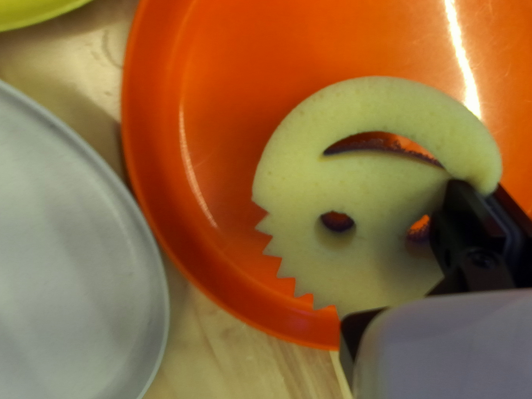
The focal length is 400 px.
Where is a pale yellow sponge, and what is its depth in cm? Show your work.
Pixel: (363, 270)
Endpoints: (304, 293), (428, 86)
Apparent size = √((428 - 304)² + (293 - 86)²) = 241 px
Real size ≈ 9.7 cm
Depth = focal length × real size / apparent size = 400 × 9.7 / 241 = 16.1 cm
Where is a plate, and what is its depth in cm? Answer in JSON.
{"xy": [231, 58], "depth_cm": 19.2}
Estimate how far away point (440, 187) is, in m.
0.146
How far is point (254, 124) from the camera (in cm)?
20.5
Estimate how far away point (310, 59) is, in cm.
19.7
